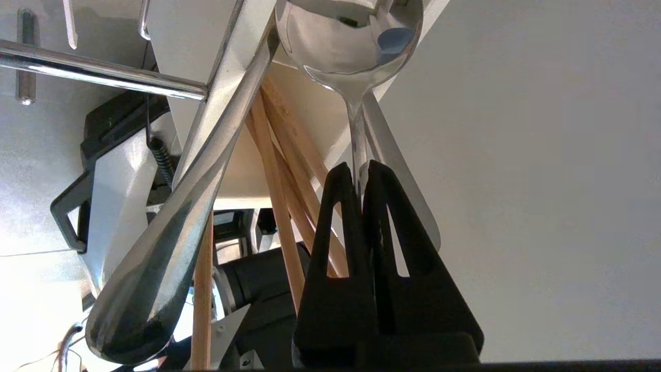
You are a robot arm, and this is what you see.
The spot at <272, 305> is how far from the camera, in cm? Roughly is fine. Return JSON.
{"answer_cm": 44}

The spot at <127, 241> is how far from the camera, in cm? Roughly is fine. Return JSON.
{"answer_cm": 64}

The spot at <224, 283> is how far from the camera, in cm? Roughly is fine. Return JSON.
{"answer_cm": 48}

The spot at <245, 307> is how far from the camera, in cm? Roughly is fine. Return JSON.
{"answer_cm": 43}

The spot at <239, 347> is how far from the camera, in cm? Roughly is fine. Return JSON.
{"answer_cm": 39}

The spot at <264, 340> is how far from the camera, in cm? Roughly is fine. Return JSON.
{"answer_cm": 40}

